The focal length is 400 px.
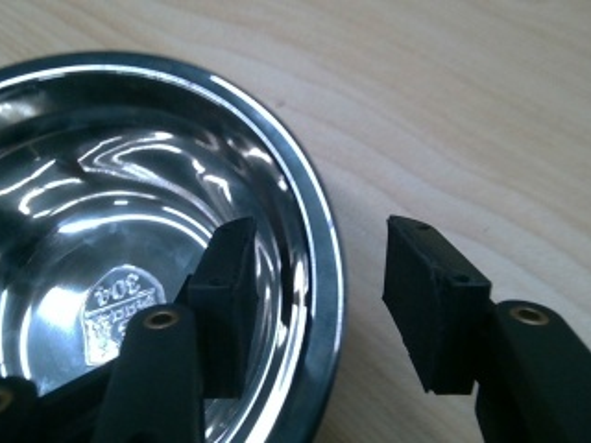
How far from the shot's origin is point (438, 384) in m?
0.075

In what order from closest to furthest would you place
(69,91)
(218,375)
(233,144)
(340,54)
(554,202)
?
(218,375) → (233,144) → (69,91) → (554,202) → (340,54)

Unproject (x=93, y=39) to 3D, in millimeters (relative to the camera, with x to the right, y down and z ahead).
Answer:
(-92, -83, 180)

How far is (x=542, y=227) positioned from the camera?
141 millimetres

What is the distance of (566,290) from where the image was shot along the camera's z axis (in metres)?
0.132

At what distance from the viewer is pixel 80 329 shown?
0.370ft

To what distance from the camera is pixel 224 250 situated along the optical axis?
8.2 cm

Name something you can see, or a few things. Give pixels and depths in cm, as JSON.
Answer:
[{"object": "bowl", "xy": [84, 213], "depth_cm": 13.0}]

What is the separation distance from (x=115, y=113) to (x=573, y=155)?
0.162 m

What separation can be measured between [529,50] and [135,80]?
0.159 m

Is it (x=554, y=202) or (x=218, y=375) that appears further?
(x=554, y=202)

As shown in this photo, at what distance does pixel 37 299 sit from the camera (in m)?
0.119

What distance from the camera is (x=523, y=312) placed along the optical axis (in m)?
0.068

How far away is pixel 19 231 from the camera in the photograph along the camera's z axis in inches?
4.79

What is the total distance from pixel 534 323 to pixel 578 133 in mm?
125

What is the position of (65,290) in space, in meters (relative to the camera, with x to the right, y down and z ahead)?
(-0.070, 0.021, 0.120)

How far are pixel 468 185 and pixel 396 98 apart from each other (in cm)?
4.6

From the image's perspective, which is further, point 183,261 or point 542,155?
point 542,155
